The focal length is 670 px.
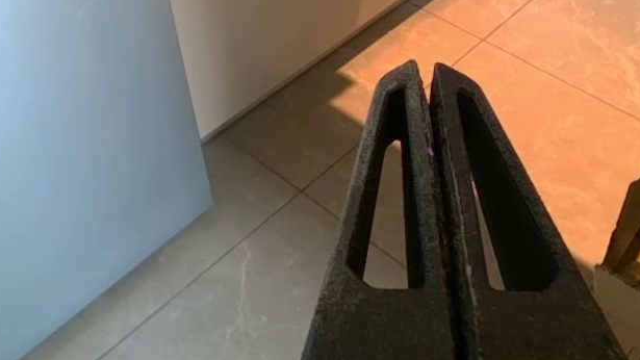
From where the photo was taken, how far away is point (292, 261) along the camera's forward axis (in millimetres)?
1141

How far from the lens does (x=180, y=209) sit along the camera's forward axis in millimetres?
1116

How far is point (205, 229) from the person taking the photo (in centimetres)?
118.4

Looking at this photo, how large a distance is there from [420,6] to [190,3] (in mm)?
715

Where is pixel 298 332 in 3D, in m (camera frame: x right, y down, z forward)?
(-0.033, 0.228, 1.052)

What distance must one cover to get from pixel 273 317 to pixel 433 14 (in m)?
0.821

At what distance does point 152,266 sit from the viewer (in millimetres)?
1147

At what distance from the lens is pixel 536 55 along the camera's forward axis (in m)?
1.427

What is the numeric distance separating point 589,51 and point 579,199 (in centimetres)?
41.7

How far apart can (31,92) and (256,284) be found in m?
0.486

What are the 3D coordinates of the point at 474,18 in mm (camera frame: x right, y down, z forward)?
(357, -378, 1512)

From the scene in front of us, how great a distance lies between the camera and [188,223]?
45.66 inches

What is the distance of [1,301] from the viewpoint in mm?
939

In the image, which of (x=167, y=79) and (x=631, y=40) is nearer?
(x=167, y=79)

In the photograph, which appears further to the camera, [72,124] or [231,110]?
[231,110]

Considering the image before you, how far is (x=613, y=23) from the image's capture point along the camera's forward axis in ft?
4.861

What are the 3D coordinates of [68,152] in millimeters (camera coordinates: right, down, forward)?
(-321, -38, 879)

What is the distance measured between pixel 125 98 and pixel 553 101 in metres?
0.860

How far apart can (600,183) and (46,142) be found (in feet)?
3.038

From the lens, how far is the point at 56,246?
0.959m
